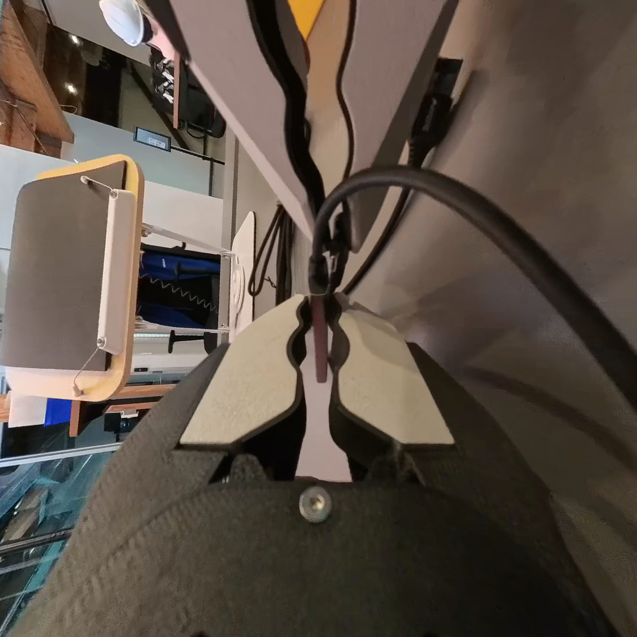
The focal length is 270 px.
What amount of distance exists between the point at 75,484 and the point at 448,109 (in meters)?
6.15

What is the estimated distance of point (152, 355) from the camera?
3.58 meters

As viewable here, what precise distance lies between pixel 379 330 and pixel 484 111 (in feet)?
0.31

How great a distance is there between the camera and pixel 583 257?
0.253ft

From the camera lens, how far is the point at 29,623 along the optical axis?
4.0 centimetres

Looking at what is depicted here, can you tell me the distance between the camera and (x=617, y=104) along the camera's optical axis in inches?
2.86

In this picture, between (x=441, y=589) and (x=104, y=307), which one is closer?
(x=441, y=589)

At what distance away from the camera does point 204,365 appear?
8.4cm

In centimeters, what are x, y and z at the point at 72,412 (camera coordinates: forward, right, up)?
(133.0, -122.4, -46.6)

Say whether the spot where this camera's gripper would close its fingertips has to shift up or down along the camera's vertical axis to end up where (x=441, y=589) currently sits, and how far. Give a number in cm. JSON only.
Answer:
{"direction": "down", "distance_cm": 5.1}

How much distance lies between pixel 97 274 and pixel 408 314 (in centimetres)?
40.5

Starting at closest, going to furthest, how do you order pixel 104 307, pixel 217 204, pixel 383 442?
pixel 383 442
pixel 104 307
pixel 217 204

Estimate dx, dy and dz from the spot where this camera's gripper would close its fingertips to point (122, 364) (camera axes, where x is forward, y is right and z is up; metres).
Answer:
(0.196, -0.248, -0.068)

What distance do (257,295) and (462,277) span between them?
0.30m

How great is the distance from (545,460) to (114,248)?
0.43 metres

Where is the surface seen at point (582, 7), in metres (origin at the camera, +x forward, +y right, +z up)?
(0.080, 0.079, 0.093)

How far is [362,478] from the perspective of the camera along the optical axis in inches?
6.15

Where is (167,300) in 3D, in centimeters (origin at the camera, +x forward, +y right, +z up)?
(200.1, -112.9, 13.5)

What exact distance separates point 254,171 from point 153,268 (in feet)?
6.00

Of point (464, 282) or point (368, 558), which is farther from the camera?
point (464, 282)

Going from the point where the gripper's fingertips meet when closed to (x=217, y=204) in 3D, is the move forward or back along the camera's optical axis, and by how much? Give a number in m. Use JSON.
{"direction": "forward", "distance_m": 4.533}

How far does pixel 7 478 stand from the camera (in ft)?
10.68

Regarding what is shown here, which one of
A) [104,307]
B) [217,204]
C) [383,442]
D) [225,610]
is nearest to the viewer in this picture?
[225,610]

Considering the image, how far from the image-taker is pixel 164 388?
2.50 metres

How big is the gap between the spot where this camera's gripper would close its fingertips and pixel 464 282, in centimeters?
6.8

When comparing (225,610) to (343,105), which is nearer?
(225,610)

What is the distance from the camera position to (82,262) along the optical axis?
1.197ft
